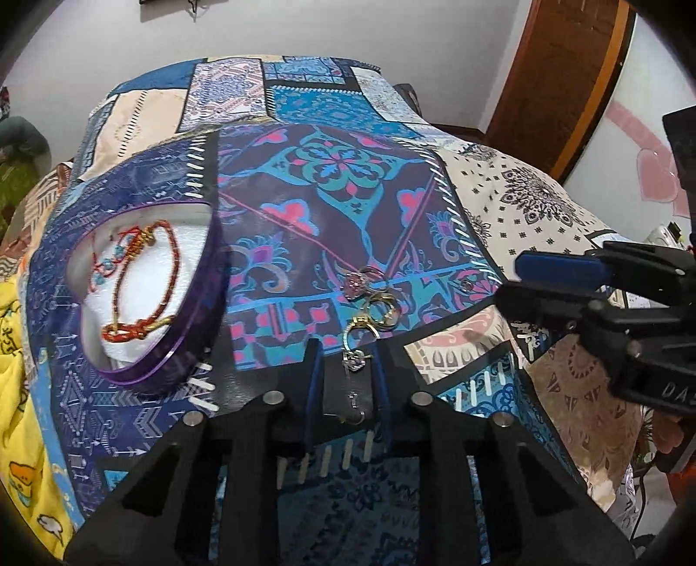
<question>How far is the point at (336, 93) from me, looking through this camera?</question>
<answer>about 19.2 in</answer>
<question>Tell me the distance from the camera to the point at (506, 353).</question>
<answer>about 5.3 in</answer>
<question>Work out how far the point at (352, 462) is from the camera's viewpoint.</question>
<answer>about 3.7 in</answer>
